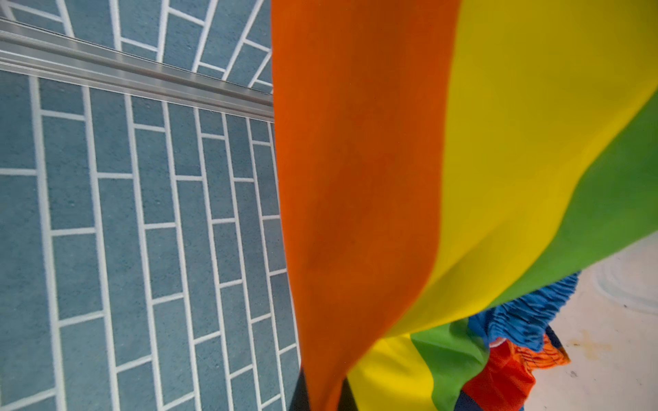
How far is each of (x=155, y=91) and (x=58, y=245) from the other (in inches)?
8.38

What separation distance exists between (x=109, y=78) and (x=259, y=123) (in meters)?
0.199

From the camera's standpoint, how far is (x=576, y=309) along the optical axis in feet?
0.661

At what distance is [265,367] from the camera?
15.19 inches

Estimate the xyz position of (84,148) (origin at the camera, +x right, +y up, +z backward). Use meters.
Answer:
(-0.289, 0.085, -0.281)

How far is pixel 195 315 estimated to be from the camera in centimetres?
33.1

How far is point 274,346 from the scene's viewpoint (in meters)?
0.398

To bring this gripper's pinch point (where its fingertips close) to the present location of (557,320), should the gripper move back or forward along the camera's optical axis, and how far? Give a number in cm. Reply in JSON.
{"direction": "forward", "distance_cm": 11.8}

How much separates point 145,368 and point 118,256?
138 mm

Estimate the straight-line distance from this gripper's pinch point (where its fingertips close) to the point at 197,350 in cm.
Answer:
31.7

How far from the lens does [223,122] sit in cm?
37.8

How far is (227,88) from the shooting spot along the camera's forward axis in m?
0.365

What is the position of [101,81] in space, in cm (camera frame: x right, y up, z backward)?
(-27.2, 16.3, -28.5)

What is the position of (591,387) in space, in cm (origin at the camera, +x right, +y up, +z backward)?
(23.5, -13.4, -19.8)

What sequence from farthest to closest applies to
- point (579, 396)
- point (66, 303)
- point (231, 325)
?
point (231, 325), point (66, 303), point (579, 396)

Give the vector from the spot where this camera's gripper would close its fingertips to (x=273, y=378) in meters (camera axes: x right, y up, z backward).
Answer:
(-0.080, -0.200, -0.299)

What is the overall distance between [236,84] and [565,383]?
52.7 cm

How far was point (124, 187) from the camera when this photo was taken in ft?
0.992

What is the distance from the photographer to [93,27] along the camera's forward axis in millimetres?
255

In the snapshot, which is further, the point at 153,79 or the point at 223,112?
the point at 223,112

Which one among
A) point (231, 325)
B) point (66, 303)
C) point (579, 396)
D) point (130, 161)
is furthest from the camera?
point (231, 325)

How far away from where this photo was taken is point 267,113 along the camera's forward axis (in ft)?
1.372

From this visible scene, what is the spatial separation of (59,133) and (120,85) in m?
0.087

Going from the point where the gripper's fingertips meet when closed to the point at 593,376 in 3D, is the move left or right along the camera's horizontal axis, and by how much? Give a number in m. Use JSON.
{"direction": "right", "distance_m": 0.236}

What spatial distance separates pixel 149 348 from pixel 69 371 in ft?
0.241

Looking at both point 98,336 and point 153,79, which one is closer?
point 98,336

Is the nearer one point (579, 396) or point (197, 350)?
point (579, 396)
